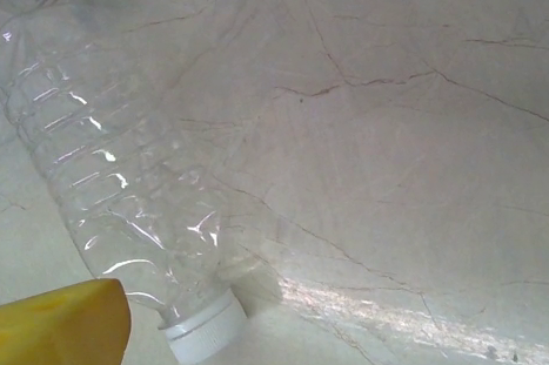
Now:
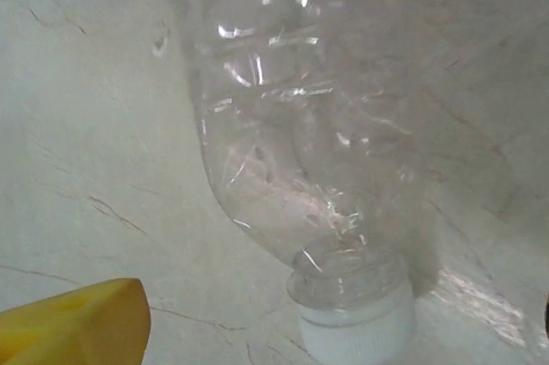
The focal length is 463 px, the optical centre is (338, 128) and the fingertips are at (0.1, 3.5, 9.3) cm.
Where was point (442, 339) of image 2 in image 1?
[277, 333]
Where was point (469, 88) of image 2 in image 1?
[237, 171]
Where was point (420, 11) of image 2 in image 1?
[200, 135]
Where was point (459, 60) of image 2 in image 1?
[227, 156]
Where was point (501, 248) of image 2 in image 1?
[285, 260]
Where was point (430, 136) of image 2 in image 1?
[227, 205]
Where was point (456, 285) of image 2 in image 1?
[272, 294]
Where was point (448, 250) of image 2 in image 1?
[261, 273]
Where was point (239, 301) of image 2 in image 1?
[159, 359]
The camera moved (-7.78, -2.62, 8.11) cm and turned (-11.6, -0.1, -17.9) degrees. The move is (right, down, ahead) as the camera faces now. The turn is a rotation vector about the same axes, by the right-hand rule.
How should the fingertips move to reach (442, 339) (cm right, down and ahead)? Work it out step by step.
Match in image 1: (277, 333)
Lens distortion: small
With the camera's turn undone = (277, 333) rotated by (11.6, 0.1, 17.9) degrees = (239, 204)
Parallax in x = 239 - 442 = -203 px
Pixels from centre = 239 - 338 = -99 px
Depth = (focal length * move right - pixels from centre * move ahead) / parallax = (463 * (-7.78) - (-99) * 8.11) / (-203) = (-3602.14 - (-802.89)) / (-203) = -2799.25 / (-203) = 13.8 cm
Right of the camera = (x - centre x) * depth / focal length = (442 - 338) * 13.8 / 463 = 3.1 cm
Down from the camera = (y - centre y) * depth / focal length = (339 - 128) * 13.8 / 463 = 6.3 cm
From the fingertips = (right, down, depth) - fingertips = (3.1, 6.3, 13.8) - (0.1, 3.5, 9.3) = (3.0, 2.8, 4.5) cm
If I closed now, would that point be between the fingertips? no
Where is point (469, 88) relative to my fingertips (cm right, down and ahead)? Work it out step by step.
Match in image 1: (237, 171)
Lens distortion: small
With the camera's turn undone = (237, 171) rotated by (11.6, 0.1, 17.9) degrees = (243, 45)
Parallax in x = 243 - 469 = -226 px
Pixels from centre = 243 - 338 = -95 px
Depth = (focal length * move right - pixels from centre * move ahead) / parallax = (463 * (-7.78) - (-95) * 8.11) / (-226) = (-3602.14 - (-770.45)) / (-226) = -2831.69 / (-226) = 12.5 cm
Right of the camera = (x - centre x) * depth / focal length = (469 - 338) * 12.5 / 463 = 3.5 cm
Down from the camera = (y - centre y) * depth / focal length = (88 - 128) * 12.5 / 463 = -1.1 cm
From the fingertips = (right, down, depth) - fingertips = (3.5, -1.1, 12.5) - (0.1, 3.5, 9.3) = (3.4, -4.6, 3.2) cm
If I closed now, would that point be between the fingertips? no
